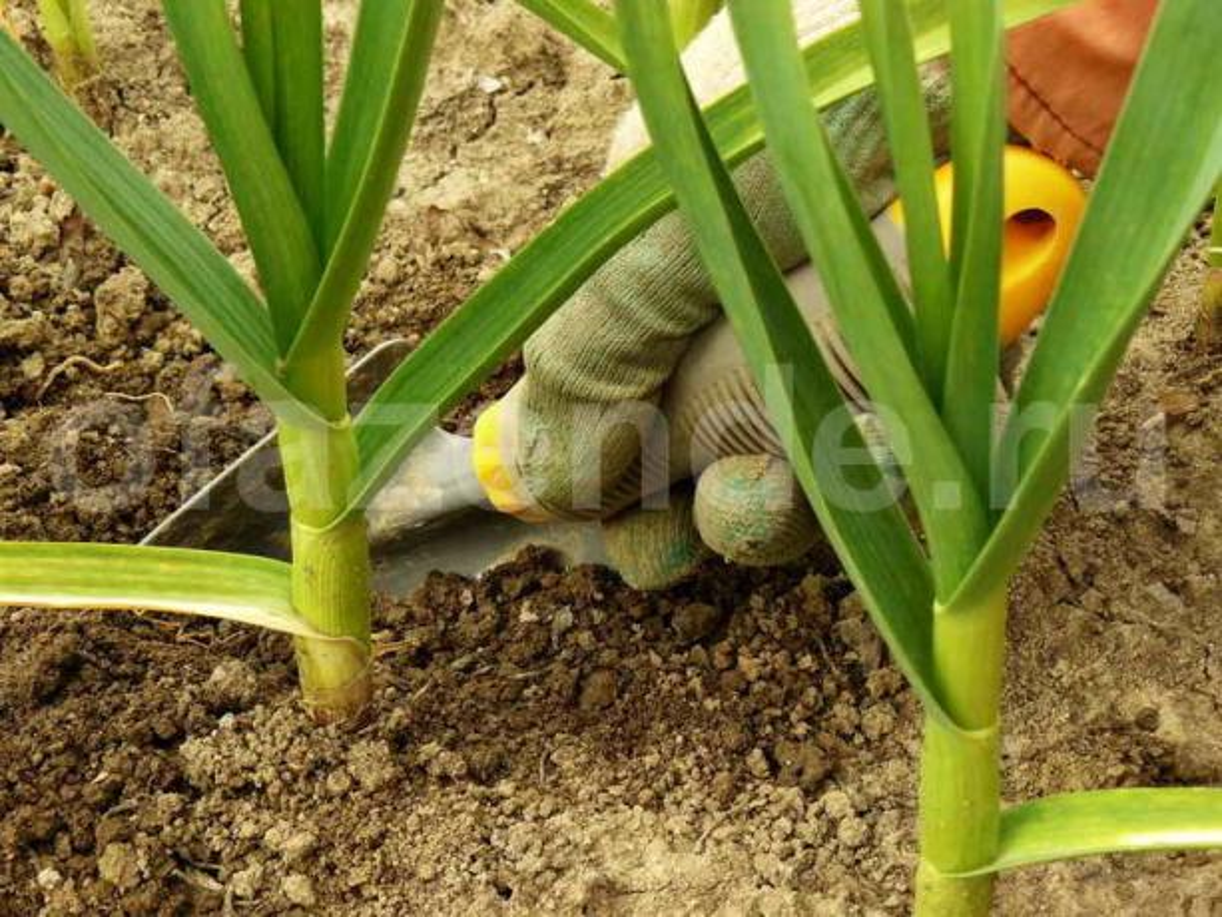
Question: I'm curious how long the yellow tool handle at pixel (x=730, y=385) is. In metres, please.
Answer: 0.128 metres.

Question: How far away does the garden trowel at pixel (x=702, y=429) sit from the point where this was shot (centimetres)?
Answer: 51.5 centimetres.

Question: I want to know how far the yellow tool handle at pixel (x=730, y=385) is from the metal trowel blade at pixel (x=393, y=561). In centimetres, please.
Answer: 9.2 centimetres.

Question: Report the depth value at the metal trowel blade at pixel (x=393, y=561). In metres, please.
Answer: 0.553 metres.

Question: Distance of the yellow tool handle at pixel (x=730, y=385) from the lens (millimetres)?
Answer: 505 millimetres.

